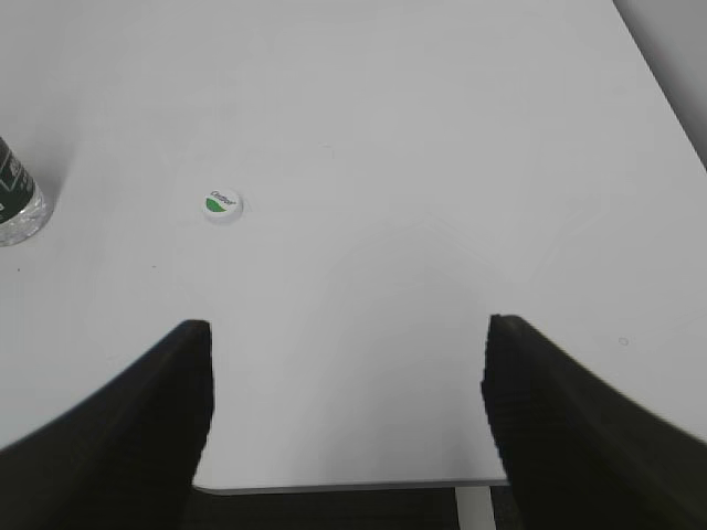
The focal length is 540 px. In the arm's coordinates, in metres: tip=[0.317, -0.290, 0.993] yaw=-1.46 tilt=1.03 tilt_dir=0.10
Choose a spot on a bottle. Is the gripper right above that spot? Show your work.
Bottle: pixel (25, 210)
Where the gripper would land: (335, 523)
Gap right in the picture ≈ -0.232 m
Gap up in the picture ≈ 0.210 m
Picture right, in the arm's axes = (cos(yaw), sin(yaw)) = (cos(-1.46), sin(-1.46)) = (0.111, -0.994)
Picture up, in the arm's axes = (-sin(yaw), cos(yaw)) = (0.994, 0.111)
Move = gap right × picture right + gap up × picture up = -0.232 × (0.111, -0.994) + 0.210 × (0.994, 0.111) = (0.183, 0.254) m
New position = tip + move = (0.317, -0.290) + (0.183, 0.254) = (0.500, -0.036) m
Distance to move = √(0.183² + 0.254²) = 0.313 m
Lined up (within 0.02 m)? 0.313 ≥ 0.02, so no
